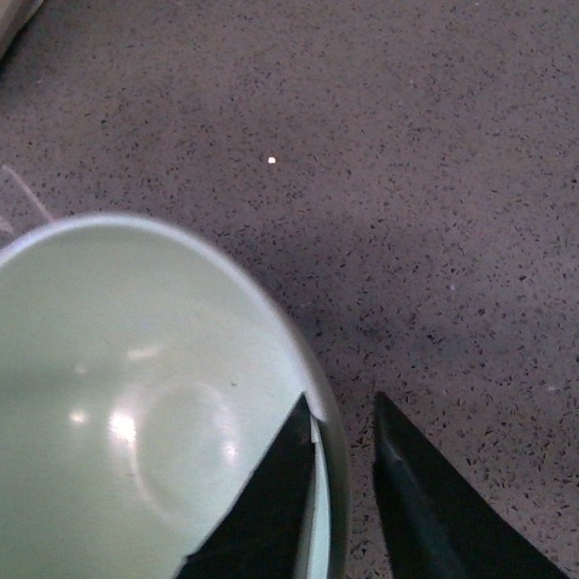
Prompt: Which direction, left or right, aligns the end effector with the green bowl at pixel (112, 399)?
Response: Pretty sure it's left.

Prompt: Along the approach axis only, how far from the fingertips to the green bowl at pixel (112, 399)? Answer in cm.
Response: 5.6 cm ahead.

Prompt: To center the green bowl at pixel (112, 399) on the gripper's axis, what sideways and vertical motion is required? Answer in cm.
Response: Move 7.4 cm left and 5.1 cm down.

